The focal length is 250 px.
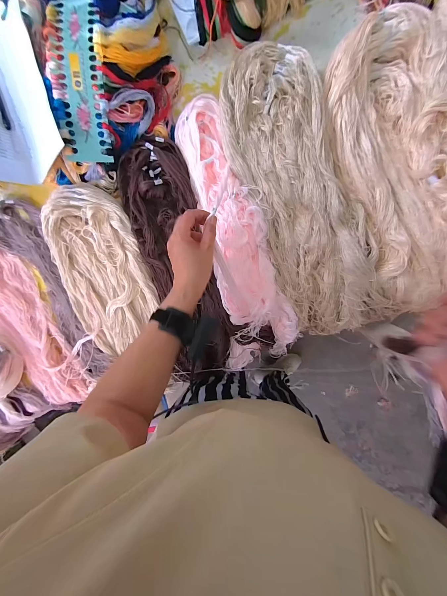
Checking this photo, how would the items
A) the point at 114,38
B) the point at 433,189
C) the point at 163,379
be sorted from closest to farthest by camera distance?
the point at 163,379
the point at 114,38
the point at 433,189

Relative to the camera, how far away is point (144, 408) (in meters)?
0.312

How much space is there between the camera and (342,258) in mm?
453

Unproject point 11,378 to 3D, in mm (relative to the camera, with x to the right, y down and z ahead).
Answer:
(-453, 172, 534)

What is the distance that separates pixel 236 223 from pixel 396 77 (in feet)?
1.220

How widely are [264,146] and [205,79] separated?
19.5cm

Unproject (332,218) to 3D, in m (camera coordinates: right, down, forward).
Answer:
(0.194, -0.141, 0.444)

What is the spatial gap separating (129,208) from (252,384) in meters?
1.067

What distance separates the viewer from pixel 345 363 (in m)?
1.327

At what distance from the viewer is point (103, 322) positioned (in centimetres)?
51.6

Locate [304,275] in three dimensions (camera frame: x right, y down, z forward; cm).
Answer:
(15.5, -4.2, 47.9)

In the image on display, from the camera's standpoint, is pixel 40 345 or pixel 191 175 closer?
pixel 191 175

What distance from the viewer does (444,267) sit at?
478 millimetres

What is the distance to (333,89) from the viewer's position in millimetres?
424

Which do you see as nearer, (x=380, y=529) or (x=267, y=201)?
(x=380, y=529)

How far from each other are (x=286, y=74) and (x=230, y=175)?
0.607ft

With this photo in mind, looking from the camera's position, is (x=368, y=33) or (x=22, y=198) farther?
(x=22, y=198)

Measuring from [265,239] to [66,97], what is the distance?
410mm

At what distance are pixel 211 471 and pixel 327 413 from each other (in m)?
1.400

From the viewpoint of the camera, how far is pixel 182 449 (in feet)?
0.575

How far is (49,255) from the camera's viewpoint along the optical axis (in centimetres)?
51.0

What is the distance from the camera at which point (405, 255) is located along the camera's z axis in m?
0.446

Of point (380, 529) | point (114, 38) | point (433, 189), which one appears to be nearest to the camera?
point (380, 529)
